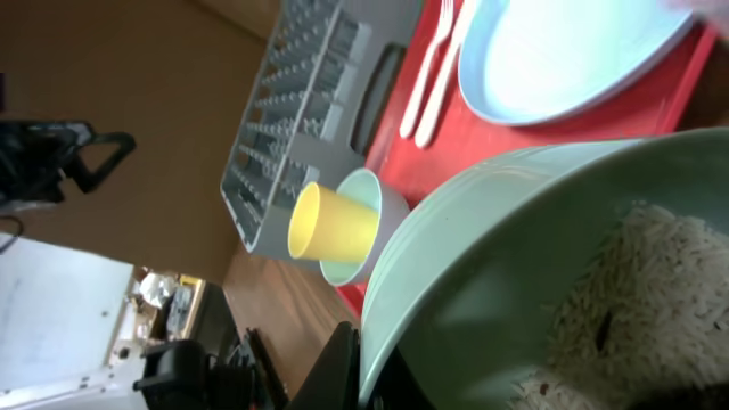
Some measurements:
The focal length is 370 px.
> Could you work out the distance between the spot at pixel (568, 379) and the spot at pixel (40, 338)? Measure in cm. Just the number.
284.0
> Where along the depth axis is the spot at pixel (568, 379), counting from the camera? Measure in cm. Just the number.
12.9
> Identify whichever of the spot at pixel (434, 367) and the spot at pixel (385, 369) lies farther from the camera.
spot at pixel (434, 367)
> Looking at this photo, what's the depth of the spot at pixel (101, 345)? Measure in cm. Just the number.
223.1
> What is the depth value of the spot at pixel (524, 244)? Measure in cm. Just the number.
12.4
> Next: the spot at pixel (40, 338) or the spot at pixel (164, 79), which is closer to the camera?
spot at pixel (164, 79)
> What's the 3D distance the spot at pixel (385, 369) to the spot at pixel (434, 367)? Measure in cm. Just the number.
6.3
